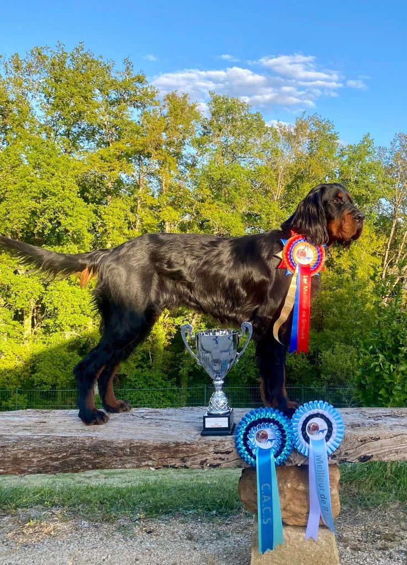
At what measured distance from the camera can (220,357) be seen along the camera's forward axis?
295 cm

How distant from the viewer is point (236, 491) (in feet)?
13.9

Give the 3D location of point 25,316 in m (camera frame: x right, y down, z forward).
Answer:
(-6.50, 1.26, 16.27)

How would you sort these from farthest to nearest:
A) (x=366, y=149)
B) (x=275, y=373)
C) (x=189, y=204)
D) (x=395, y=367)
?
(x=366, y=149), (x=189, y=204), (x=395, y=367), (x=275, y=373)

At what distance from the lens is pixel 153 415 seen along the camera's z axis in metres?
3.46

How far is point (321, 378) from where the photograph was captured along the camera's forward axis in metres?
17.5

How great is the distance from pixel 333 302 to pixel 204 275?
15.8 metres

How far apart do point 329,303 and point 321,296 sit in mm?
430

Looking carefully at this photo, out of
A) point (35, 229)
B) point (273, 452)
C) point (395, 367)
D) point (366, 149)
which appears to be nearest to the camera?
point (273, 452)

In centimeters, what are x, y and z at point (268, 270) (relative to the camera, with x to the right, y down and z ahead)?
(51, -10, 350)

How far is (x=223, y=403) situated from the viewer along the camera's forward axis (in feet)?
9.57

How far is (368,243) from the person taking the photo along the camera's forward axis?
789 inches

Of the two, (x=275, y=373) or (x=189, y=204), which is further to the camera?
(x=189, y=204)

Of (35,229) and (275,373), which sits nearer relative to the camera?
(275,373)

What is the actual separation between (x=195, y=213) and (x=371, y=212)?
9.62m

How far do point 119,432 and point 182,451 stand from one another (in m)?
0.45

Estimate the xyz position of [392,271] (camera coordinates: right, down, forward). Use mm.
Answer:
(8563, -512, 20188)

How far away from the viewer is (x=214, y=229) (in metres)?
18.3

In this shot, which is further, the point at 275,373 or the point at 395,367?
the point at 395,367

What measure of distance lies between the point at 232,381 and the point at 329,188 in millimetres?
16406

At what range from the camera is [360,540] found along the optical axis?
3.37m

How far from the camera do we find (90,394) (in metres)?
3.17

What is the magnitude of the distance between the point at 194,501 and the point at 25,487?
1.82 meters
